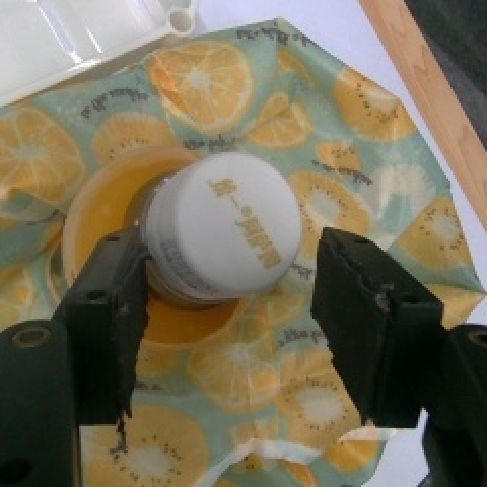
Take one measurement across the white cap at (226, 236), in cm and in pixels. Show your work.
Actual size ~ 2.9 cm
Edges: (198, 163), (248, 292)
Size in the image = sqrt((248 - 198)**2 + (292 - 163)**2) = 138 px
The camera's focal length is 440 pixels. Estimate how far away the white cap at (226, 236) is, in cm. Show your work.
Distance = focal length * actual size / size in the image = 440 * 2.9 / 138 = 9.2 cm
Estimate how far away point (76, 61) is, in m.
0.245
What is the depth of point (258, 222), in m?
0.096
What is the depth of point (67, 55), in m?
0.244
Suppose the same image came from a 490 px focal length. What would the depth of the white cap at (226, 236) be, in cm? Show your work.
Distance = focal length * actual size / size in the image = 490 * 2.9 / 138 = 10.3 cm
